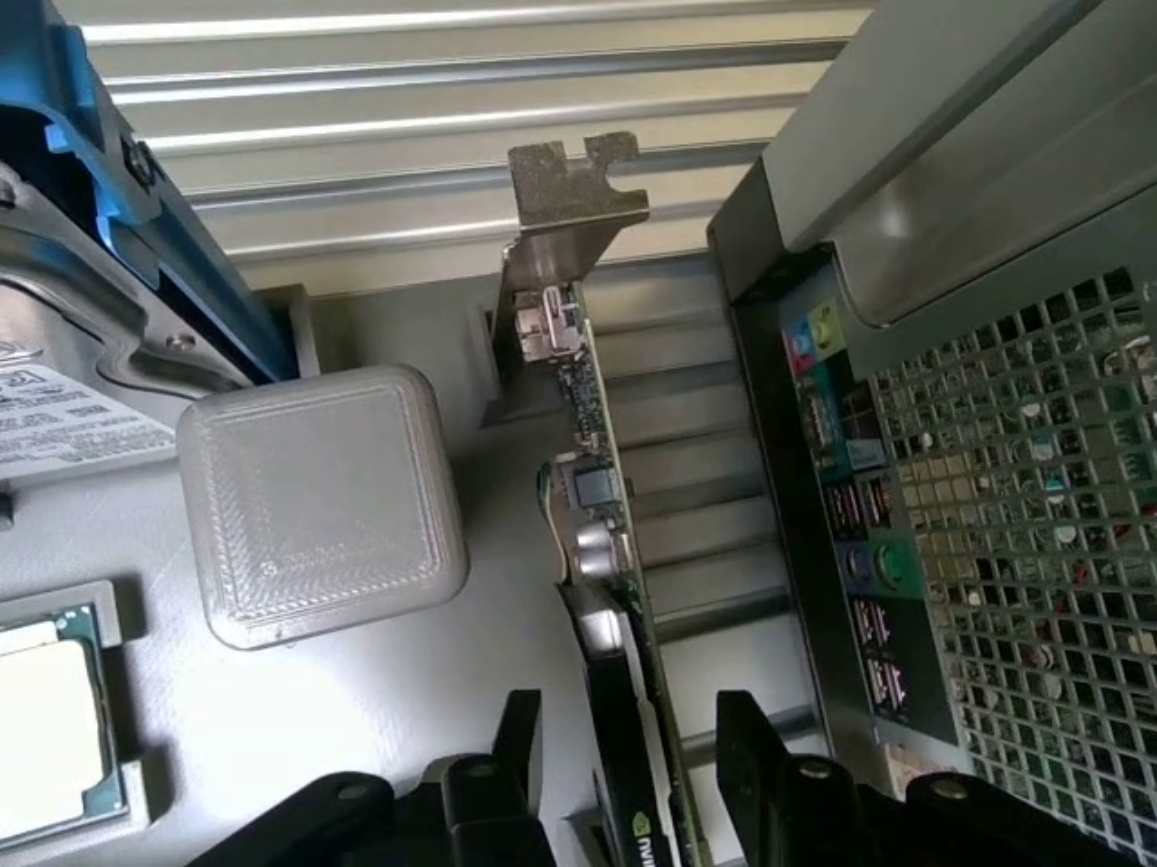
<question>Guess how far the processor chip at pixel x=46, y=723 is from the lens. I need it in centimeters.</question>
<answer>17.8 centimeters from the camera.</answer>
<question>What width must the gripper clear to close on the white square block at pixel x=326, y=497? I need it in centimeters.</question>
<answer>My estimate is 2.8 centimeters.</answer>
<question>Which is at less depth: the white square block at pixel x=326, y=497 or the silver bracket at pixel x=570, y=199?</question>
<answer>The white square block is in front.</answer>
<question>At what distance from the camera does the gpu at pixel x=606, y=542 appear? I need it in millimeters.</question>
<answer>The gpu at pixel x=606, y=542 sits about 142 millimeters away.</answer>
